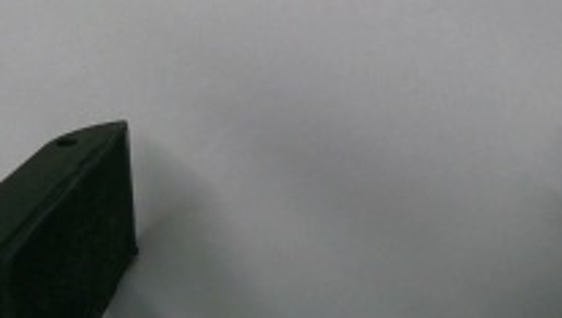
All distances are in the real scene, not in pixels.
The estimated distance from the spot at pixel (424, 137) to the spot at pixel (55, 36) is 7.8cm.
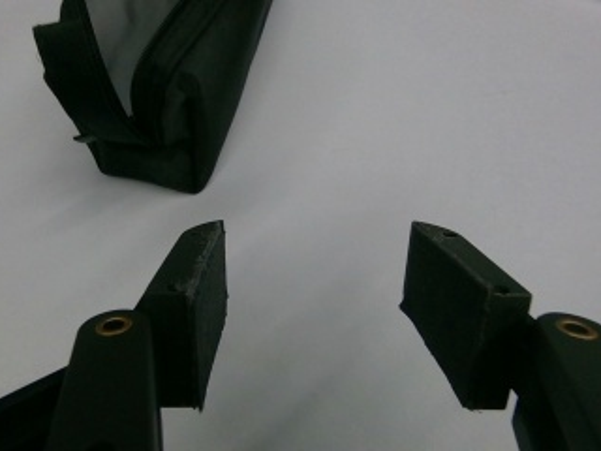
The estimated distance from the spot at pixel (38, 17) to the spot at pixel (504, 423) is 35.6cm.
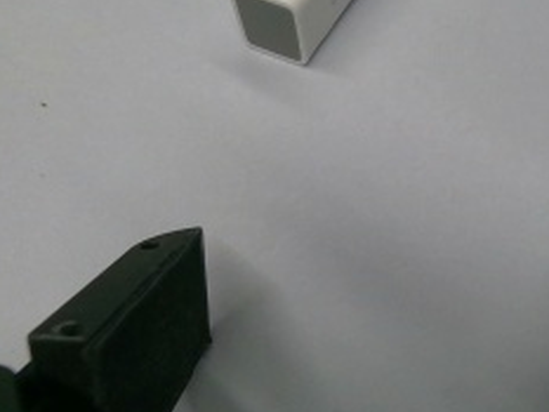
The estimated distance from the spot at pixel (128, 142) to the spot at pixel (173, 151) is 1.2cm.
